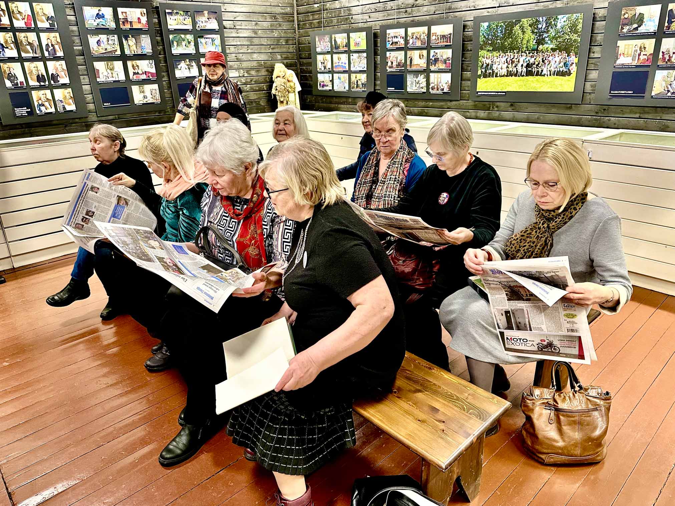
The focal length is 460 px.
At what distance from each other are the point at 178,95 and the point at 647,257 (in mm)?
5529

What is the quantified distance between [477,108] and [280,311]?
12.7ft

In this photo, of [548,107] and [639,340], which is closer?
[639,340]

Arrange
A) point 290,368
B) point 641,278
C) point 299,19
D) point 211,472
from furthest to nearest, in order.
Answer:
point 299,19, point 641,278, point 211,472, point 290,368

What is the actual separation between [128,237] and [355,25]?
5.10 metres

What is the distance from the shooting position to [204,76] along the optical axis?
4.61 meters

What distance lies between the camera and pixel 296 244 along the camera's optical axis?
5.93 feet

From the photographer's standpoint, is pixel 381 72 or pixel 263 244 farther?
pixel 381 72

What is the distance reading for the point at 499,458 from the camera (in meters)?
2.05

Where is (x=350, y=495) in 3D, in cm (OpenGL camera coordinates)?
(6, -102, -191)

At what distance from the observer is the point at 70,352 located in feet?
10.0

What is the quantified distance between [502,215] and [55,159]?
4.53 m

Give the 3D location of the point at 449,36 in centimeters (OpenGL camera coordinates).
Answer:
(123, 238, -499)

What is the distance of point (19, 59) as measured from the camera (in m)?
4.75

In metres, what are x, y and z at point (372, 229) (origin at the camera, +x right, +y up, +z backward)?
(0.13, 0.08, -1.65)

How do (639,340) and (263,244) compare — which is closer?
(263,244)

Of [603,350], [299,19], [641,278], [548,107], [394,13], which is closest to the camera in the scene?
[603,350]

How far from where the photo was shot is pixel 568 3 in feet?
13.4

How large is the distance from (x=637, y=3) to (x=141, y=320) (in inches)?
176

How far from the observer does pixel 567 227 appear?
1942mm

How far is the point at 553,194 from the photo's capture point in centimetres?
191

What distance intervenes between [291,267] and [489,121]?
392 cm

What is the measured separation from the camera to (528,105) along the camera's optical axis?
4613 mm
